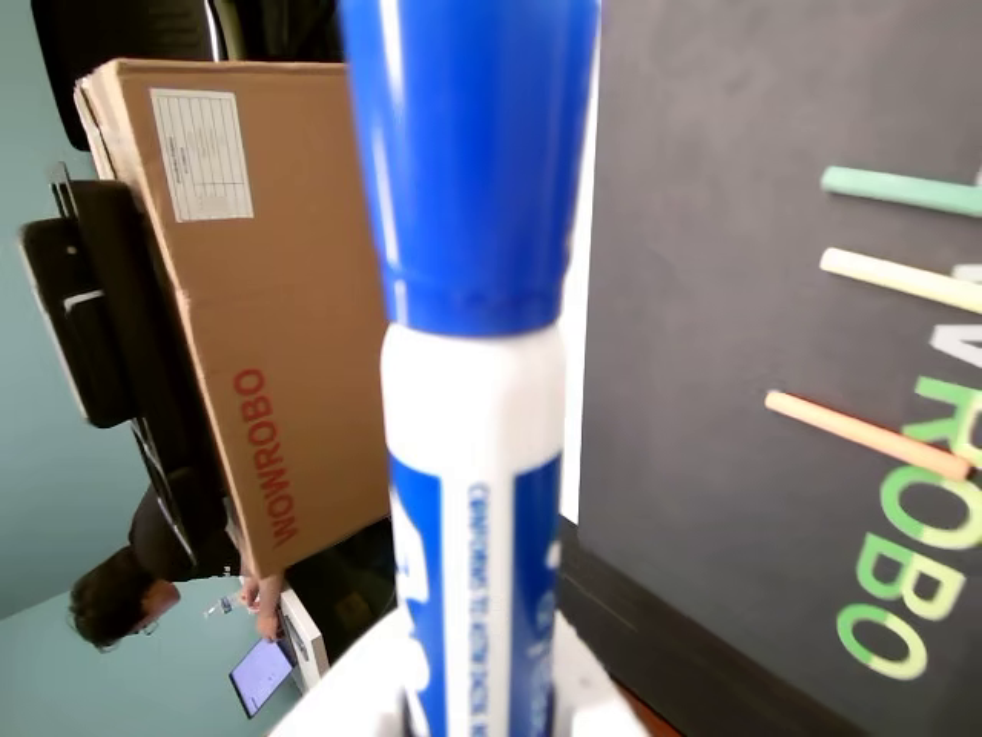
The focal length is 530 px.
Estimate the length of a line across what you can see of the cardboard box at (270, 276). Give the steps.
True span: about 39.6 cm
Edge pixels: (203, 63), (351, 532)
Apparent span = sqrt((351 - 203)^2 + (532 - 63)^2) = 492 px
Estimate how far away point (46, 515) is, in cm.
217.4
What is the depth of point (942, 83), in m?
0.19
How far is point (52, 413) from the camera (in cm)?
209.7
